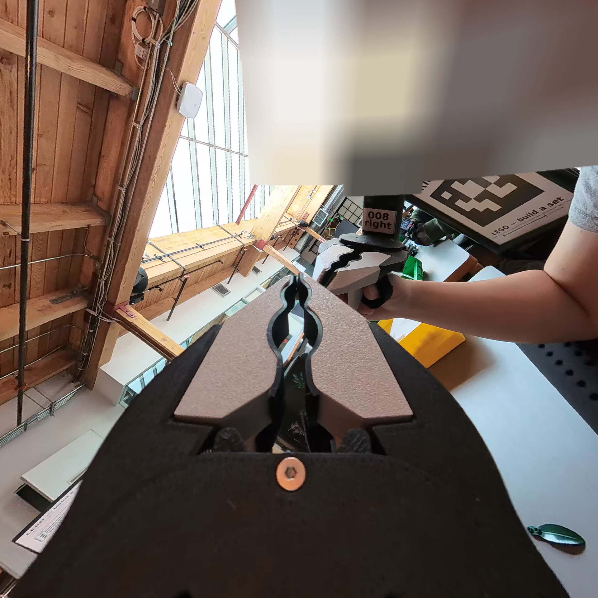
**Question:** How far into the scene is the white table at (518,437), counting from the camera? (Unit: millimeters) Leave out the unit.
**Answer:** 347

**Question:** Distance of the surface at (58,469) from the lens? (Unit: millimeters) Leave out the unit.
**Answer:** 3207

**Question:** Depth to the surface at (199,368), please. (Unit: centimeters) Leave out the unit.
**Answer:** 7.8

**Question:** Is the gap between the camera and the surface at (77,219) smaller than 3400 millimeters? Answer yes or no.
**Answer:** yes

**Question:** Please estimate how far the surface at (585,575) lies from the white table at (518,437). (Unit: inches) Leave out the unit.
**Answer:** 5.6

